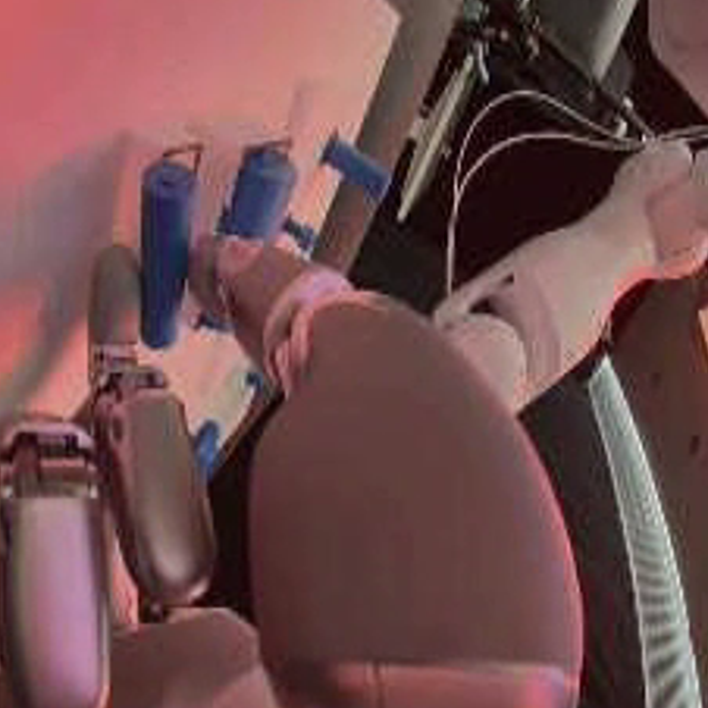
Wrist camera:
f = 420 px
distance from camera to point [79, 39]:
7 centimeters
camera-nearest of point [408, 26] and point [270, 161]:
point [270, 161]
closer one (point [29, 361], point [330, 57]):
point [29, 361]
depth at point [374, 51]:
28 centimeters
